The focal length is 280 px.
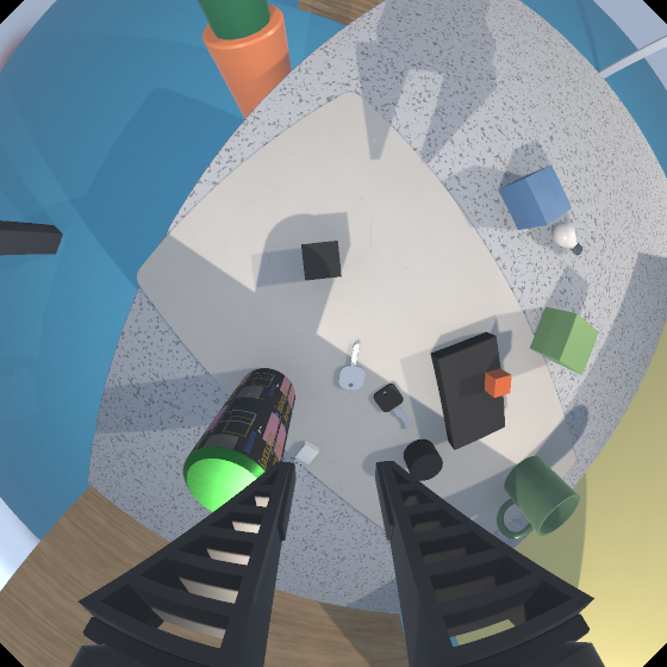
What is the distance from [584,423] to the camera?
0.292 metres

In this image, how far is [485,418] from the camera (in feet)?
0.822

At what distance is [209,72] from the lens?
2.518 feet

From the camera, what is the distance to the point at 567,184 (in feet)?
0.731

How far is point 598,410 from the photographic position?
28.9 centimetres

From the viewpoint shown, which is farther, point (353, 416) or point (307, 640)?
point (307, 640)

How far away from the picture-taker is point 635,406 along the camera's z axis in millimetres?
354

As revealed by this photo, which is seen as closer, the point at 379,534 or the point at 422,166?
the point at 422,166

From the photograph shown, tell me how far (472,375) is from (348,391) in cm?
11.8

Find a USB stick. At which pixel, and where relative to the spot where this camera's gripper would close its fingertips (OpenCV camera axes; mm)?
[305, 454], offset (-29, 71, 170)

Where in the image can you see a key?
(351, 373)

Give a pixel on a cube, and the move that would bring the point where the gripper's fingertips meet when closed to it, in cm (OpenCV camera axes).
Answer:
(320, 260), offset (-1.0, -10.5, 11.3)

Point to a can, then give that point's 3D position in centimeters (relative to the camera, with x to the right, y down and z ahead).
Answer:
[242, 438], at (-4.8, 5.6, 13.7)

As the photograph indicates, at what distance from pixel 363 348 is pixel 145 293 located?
0.714ft

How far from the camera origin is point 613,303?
0.255m

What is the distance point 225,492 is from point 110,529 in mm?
427

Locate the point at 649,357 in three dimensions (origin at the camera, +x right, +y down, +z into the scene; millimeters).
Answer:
(576, 44, 280)

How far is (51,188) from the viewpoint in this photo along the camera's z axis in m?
0.812

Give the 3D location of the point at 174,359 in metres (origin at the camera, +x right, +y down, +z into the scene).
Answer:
(-0.158, 0.025, 0.250)

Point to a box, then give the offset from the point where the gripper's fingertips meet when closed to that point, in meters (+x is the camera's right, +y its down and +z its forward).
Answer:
[468, 388], offset (0.126, 0.002, 0.148)

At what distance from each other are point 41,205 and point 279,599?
196.1 centimetres

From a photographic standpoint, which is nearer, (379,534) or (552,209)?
(552,209)

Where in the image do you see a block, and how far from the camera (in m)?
(497, 382), 0.222 m
